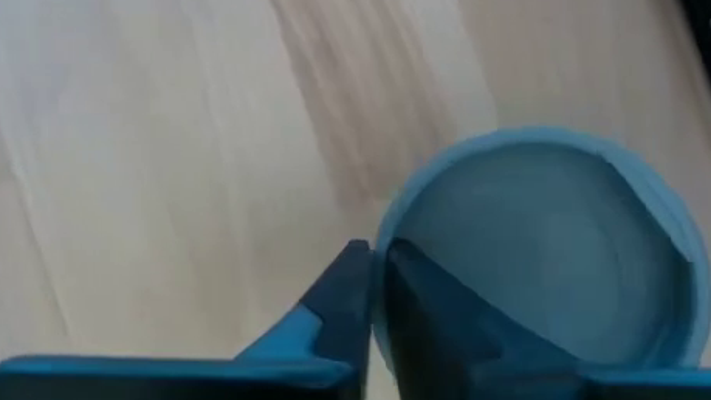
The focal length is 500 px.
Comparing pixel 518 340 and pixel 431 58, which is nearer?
pixel 518 340

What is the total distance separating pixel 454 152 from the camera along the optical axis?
0.401 feet

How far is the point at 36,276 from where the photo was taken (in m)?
0.15

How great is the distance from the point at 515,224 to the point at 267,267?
0.219ft

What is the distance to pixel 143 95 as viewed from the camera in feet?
0.46

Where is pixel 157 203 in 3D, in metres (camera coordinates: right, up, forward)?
(-0.058, -0.001, 0.144)

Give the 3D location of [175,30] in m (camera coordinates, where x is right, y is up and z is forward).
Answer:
(-0.051, 0.048, 0.137)

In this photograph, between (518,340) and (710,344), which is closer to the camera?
(518,340)

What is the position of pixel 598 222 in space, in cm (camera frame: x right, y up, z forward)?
(5.5, -0.5, 11.8)

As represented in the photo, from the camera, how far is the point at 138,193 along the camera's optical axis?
0.14 metres

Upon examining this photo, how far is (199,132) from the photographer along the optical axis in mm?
139

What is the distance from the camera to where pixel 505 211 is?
0.12 meters

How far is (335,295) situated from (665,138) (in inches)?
3.67

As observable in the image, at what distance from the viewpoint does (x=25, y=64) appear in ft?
0.48

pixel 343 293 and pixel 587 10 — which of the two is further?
pixel 587 10

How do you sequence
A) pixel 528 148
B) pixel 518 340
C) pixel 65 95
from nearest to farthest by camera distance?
pixel 518 340
pixel 528 148
pixel 65 95

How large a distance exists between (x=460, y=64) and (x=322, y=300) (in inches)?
3.05

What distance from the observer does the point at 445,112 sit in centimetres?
12.9

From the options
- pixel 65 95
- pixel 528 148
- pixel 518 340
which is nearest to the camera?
pixel 518 340

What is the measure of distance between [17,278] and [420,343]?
0.458 ft

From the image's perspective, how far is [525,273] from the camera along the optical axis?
4.71 inches

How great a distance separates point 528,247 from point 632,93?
0.04 meters

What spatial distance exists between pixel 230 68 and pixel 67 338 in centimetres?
9.9
